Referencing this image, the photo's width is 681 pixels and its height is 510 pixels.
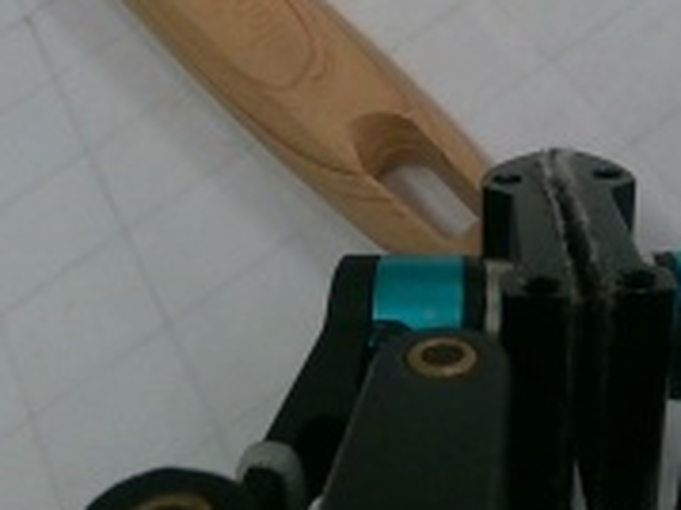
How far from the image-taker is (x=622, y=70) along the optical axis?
0.396 feet

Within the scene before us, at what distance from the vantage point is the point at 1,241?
149 mm

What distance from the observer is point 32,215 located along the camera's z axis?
15.0cm

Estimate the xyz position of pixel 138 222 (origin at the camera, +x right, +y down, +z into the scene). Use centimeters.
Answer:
(-3.2, -0.6, 14.1)

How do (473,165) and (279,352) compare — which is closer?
(473,165)

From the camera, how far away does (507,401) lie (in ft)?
0.202

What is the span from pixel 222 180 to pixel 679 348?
0.278ft

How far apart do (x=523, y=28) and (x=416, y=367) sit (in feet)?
0.269

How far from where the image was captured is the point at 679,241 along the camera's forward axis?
0.354 feet

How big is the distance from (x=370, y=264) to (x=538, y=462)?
24 mm

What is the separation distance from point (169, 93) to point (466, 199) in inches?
2.73

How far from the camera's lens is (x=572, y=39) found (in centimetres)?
12.6

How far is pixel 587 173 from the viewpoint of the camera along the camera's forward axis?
0.276 ft

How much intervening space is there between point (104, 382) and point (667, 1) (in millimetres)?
104

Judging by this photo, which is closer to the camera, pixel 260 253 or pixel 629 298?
pixel 629 298

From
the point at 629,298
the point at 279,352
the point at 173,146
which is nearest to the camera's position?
the point at 629,298

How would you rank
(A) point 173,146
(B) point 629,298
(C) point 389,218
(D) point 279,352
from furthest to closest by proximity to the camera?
(A) point 173,146 > (D) point 279,352 > (C) point 389,218 > (B) point 629,298

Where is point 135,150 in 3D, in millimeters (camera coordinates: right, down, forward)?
(-35, -18, 147)

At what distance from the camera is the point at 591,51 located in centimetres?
12.4

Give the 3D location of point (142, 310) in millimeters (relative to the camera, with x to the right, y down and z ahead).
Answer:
(-30, 8, 134)

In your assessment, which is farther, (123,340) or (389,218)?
(123,340)

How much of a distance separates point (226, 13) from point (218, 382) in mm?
56

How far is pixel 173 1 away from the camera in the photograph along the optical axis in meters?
0.135
